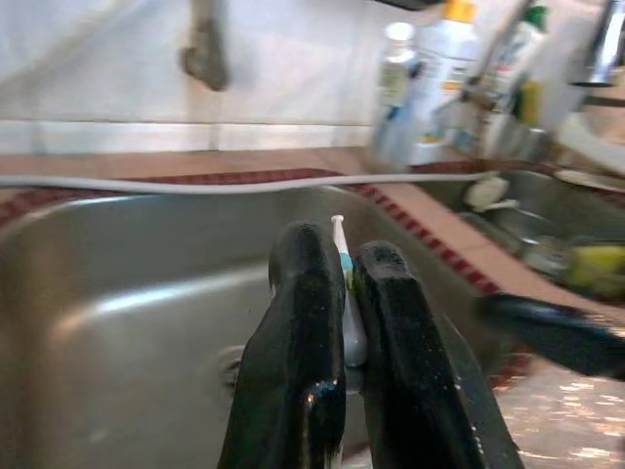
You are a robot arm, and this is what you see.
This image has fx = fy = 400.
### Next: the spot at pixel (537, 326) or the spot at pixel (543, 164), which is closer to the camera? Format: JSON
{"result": "spot at pixel (537, 326)"}

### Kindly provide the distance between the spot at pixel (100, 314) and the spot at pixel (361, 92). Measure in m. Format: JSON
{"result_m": 0.454}

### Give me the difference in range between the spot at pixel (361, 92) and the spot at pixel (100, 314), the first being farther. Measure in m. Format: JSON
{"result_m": 0.152}

